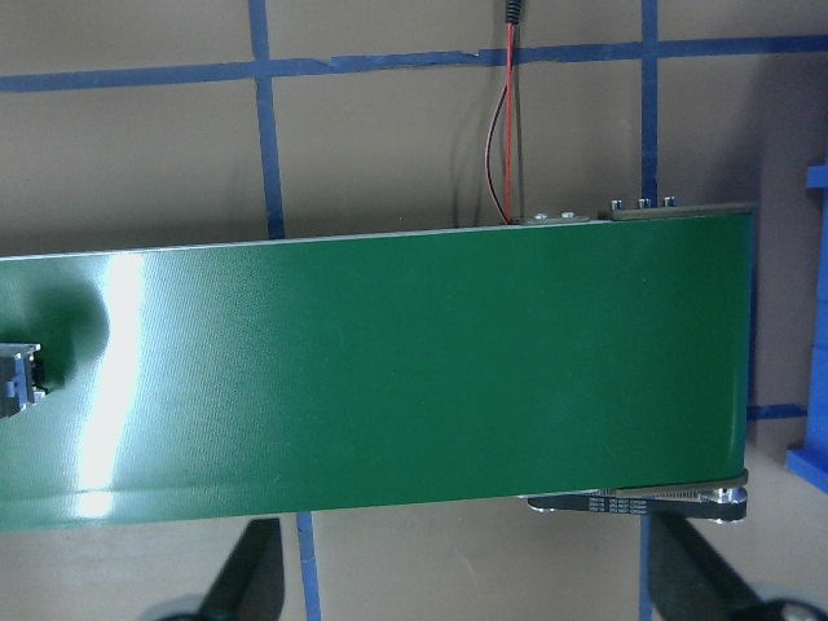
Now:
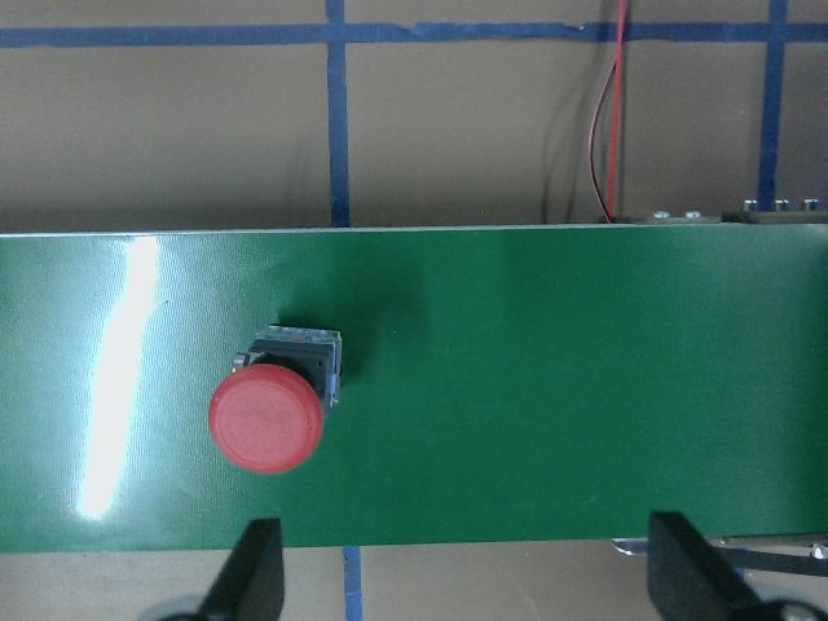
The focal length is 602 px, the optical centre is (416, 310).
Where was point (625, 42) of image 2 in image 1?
[515, 65]
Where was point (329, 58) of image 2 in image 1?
[257, 91]
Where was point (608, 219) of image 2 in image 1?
[506, 221]
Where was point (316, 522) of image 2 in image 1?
[261, 495]
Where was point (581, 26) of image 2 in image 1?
[477, 53]
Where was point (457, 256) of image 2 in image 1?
[367, 262]
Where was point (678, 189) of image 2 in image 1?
[572, 191]
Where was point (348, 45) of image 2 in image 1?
[274, 79]
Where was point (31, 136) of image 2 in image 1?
out of view
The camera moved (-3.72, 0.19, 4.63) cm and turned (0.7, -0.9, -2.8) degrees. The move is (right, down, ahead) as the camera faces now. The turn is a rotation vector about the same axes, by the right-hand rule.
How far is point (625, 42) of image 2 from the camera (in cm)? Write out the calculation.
Same point in image 1: (515, 65)
Lens distortion: small
Without the rotation = (515, 65) rotated by (-0.7, 0.9, 2.8) degrees = (536, 78)
Shift in x = 536 - 625 = -89 px
Pixels from centre = 536 - 416 = 120 px
Depth = (focal length × move right - pixels from centre × move ahead) / shift = (602 × (-3.72) - 120 × 4.63) / (-89) = (-2239.44 - 555.6) / (-89) = -2795.04 / (-89) = 31.4 cm
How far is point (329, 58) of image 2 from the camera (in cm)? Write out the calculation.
Same point in image 1: (257, 91)
Lens distortion: small
Without the rotation = (257, 91) rotated by (-0.7, 0.9, 2.8) degrees = (278, 93)
Shift in x = 278 - 329 = -51 px
Pixels from centre = 278 - 416 = -138 px
Depth = (focal length × move right - pixels from centre × move ahead) / shift = (602 × (-3.72) - (-138) × 4.63) / (-51) = (-2239.44 - (-638.94)) / (-51) = -1600.5 / (-51) = 31.4 cm
